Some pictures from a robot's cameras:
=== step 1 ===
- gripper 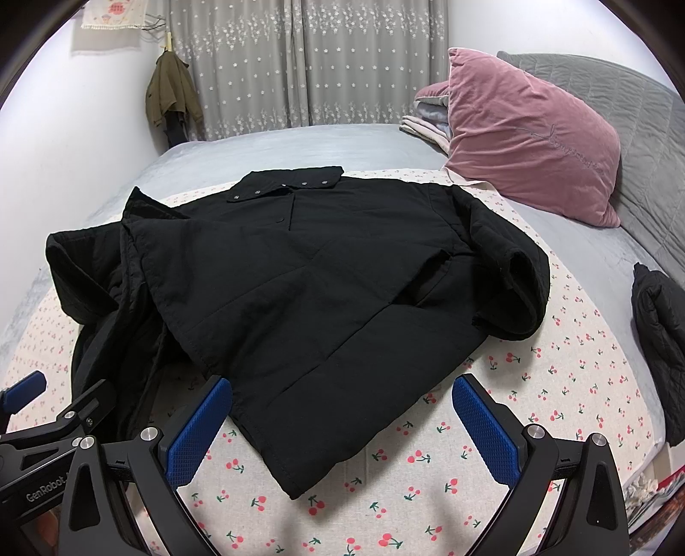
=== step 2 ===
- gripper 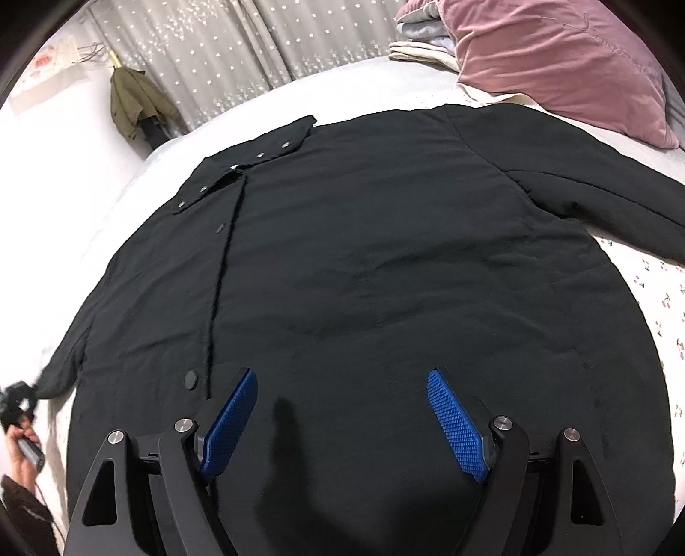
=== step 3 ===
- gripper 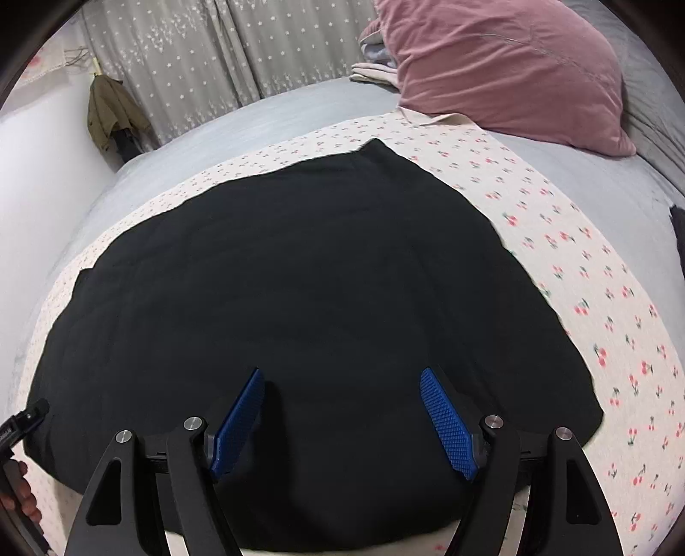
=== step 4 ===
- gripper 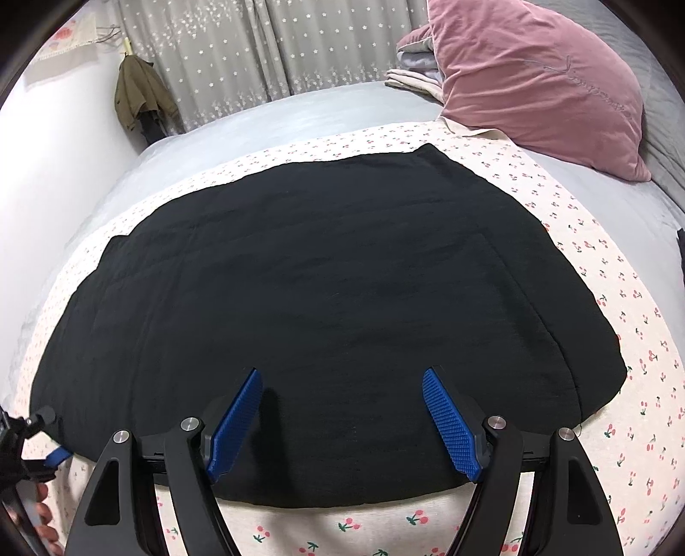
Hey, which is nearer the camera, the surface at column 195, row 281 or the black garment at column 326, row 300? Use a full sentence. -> The black garment at column 326, row 300 is nearer the lens.
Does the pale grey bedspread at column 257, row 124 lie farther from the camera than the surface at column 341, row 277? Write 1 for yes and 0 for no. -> 1
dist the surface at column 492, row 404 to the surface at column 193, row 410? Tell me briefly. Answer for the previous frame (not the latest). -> About 16 centimetres.
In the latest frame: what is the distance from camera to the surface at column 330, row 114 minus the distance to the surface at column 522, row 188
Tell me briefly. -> 34 centimetres.
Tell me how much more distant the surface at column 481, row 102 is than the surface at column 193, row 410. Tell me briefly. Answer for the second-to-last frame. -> Roughly 17 centimetres farther from the camera.
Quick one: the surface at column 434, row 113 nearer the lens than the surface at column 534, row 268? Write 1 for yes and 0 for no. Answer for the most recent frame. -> 0
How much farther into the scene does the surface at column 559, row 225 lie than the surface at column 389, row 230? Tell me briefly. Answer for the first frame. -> 6 centimetres farther.
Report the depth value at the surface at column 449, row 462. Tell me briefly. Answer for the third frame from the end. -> Roughly 9 centimetres.
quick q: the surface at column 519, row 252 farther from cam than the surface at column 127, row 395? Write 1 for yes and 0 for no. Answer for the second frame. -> 0
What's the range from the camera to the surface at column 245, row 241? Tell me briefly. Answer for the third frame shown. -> I'd estimate 21 centimetres.
